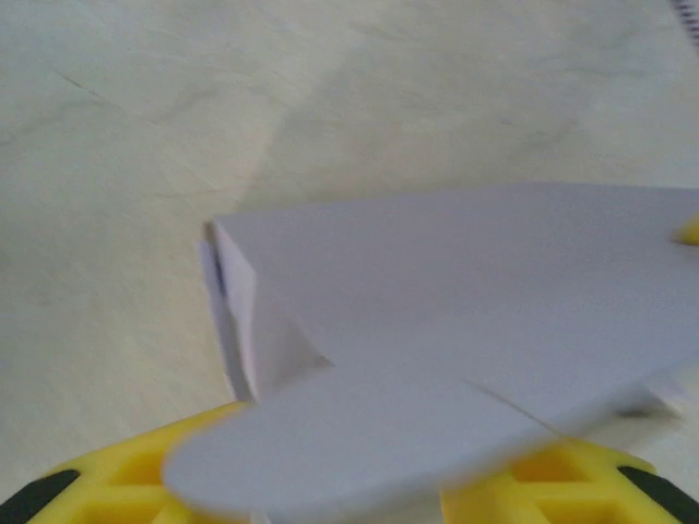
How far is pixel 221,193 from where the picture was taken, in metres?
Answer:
About 0.219 m from the camera.
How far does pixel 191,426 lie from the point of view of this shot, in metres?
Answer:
That's 0.077 m.
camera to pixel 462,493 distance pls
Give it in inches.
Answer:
Looks like 2.9 in.
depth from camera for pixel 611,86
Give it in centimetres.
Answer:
The camera is 38.3 cm from pixel 611,86.
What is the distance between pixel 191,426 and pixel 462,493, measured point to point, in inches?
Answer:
About 1.9 in apart.
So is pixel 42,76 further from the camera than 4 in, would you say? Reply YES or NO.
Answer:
YES
